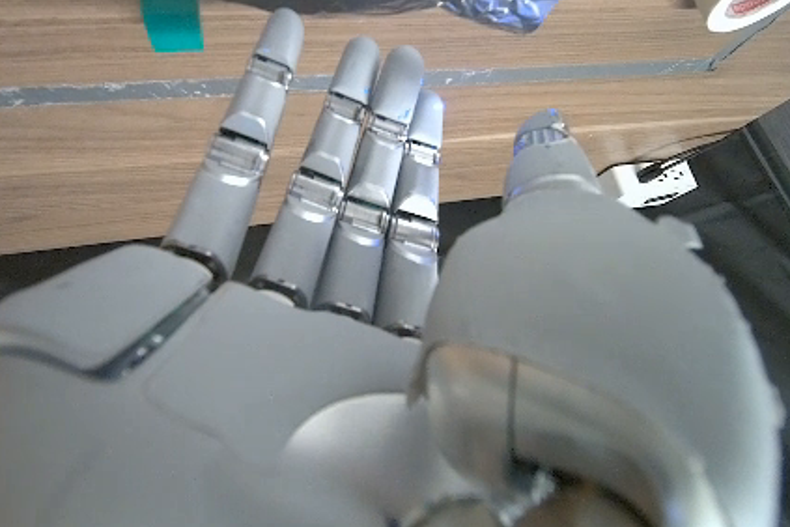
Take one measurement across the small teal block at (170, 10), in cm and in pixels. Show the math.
True span: about 2.6 cm
Opposite edges: (142, 14), (196, 7)
Span in pixels = sqrt((196 - 142)^2 + (14 - 7)^2) = 54 px
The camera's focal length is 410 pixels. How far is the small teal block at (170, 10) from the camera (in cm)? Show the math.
Depth = focal length * true span / span in pixels = 410 * 2.6 / 54 = 19.7 cm
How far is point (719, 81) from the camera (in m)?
0.44
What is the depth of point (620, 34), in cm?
33.2
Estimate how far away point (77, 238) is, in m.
0.46
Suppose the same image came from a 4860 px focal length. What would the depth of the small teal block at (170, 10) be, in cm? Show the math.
Depth = focal length * true span / span in pixels = 4860 * 2.6 / 54 = 234.0 cm
